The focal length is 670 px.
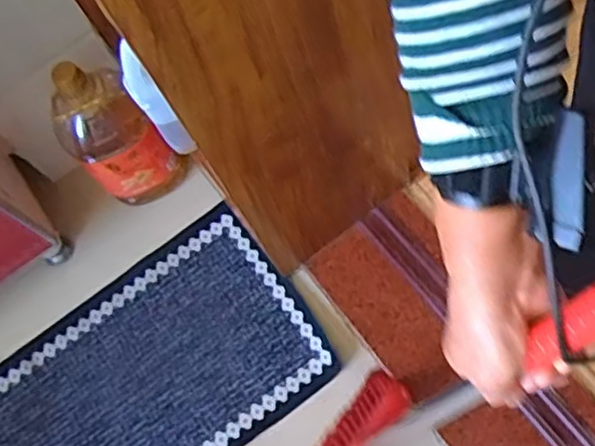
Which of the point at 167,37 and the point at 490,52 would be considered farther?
the point at 167,37

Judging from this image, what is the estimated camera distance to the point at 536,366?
393 millimetres

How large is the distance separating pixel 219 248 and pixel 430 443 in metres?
0.502

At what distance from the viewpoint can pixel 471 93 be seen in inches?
13.24

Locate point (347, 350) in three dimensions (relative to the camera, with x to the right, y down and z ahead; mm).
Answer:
(85, 216, 1128)

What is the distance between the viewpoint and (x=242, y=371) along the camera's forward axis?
1.142 m

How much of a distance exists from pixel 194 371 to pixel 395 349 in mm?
345

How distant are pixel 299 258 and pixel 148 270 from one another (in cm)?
28.3

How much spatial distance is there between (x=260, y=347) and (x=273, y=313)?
0.062 meters

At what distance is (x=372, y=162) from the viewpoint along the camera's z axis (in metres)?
1.034

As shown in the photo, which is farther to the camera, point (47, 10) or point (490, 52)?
point (47, 10)

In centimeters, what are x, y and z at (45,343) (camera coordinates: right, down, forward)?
(-44.8, 21.6, 121.8)

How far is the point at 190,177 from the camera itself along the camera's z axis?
1.321m

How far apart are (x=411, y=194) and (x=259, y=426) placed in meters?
0.482

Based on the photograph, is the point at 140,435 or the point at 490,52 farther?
the point at 140,435

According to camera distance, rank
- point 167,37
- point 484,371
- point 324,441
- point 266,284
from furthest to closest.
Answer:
point 266,284 → point 324,441 → point 167,37 → point 484,371

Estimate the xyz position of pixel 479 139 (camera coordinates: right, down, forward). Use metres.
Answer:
(0.094, -0.043, 0.340)

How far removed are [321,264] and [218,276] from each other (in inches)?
7.49

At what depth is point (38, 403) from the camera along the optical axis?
118.1 centimetres

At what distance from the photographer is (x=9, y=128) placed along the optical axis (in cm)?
118.6

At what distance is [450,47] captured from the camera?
332mm

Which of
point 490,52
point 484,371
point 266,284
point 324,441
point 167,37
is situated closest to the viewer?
point 490,52

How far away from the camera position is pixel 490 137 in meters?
0.338
